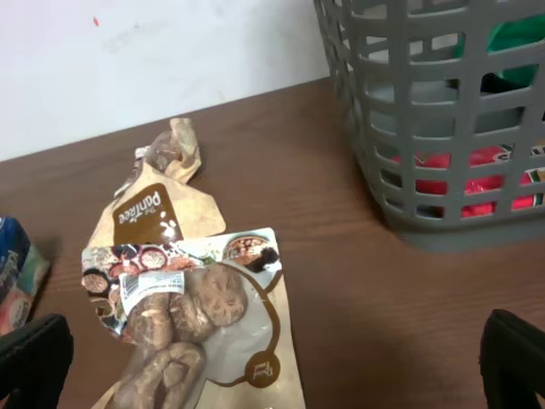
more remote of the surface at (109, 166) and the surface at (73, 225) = the surface at (109, 166)
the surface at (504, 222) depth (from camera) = 0.28 m
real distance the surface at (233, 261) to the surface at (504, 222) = 0.20 m
